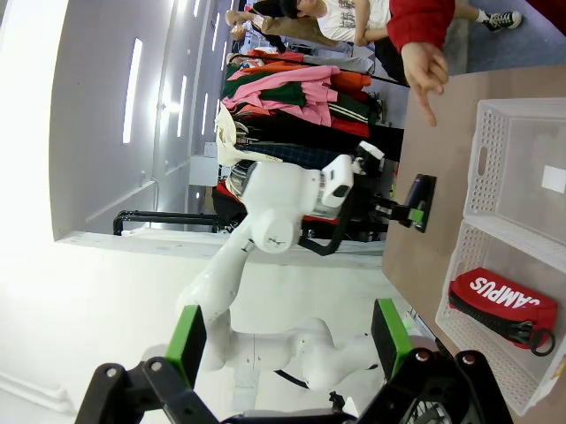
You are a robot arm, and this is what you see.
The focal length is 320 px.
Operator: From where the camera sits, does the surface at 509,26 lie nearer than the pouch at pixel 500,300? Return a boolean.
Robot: false
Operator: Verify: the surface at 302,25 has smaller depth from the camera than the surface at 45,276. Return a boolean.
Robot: false
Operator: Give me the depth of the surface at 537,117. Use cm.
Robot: Somewhere near 39 centimeters.
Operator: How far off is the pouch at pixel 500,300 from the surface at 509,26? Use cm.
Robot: approx 160 centimeters
